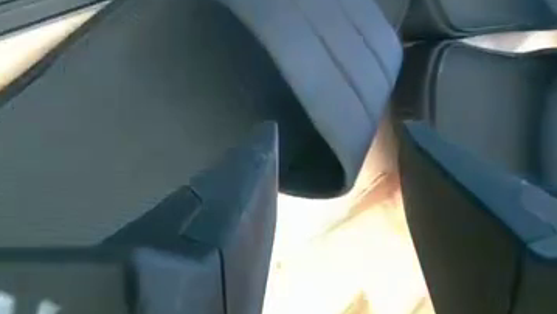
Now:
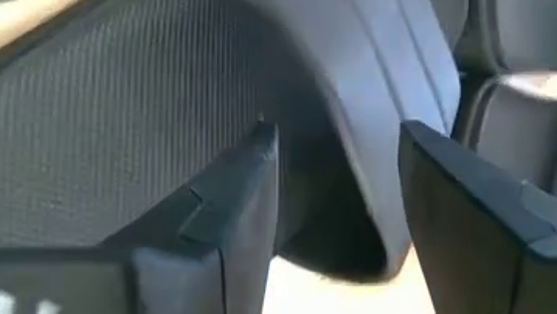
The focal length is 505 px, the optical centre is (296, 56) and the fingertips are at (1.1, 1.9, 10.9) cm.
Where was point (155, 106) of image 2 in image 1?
[158, 98]
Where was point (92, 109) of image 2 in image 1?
[108, 106]
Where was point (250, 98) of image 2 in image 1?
[229, 82]
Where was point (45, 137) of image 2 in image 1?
[71, 133]
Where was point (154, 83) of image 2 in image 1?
[154, 79]
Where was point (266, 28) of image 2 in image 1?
[233, 23]
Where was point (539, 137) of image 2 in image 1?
[508, 91]
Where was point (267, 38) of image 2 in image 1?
[235, 30]
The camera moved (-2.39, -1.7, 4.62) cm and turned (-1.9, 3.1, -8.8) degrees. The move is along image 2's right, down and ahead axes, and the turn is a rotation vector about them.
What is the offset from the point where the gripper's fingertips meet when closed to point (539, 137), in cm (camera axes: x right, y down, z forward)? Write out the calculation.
Match in image 1: (508, 91)
Lens distortion: small
With the camera's turn undone = (508, 91) rotated by (1.9, -3.1, 8.8) degrees = (470, 103)
Shift in x = 470 - 539 = -69 px
Pixels from centre = 470 - 296 = 174 px
Depth = (focal length × move right - pixels from centre × move ahead) / shift = (505 × (-2.39) - 174 × 4.62) / (-69) = (-1206.95 - 803.88) / (-69) = -2010.83 / (-69) = 29.1 cm
Right of the camera = (x - centre x) × depth / focal length = (539 - 296) × 29.1 / 505 = 14.0 cm
Down from the camera = (y - centre y) × depth / focal length = (137 - 56) × 29.1 / 505 = 4.7 cm
Offset = (right, down, depth) - fingertips = (14.0, 4.7, 29.1) - (1.1, 1.9, 10.9) = (12.9, 2.8, 18.2) cm
Between the fingers? no
